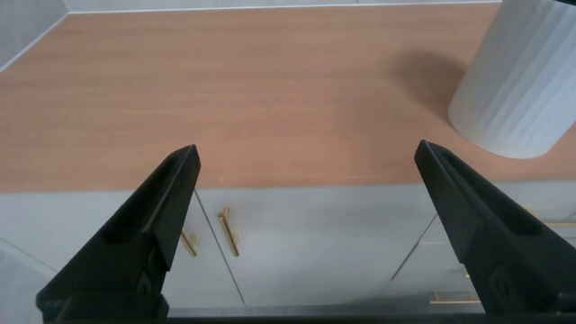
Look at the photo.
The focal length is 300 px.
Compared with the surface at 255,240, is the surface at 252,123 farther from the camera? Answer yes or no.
No
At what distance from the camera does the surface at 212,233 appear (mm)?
547 mm
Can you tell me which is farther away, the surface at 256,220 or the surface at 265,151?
The surface at 256,220
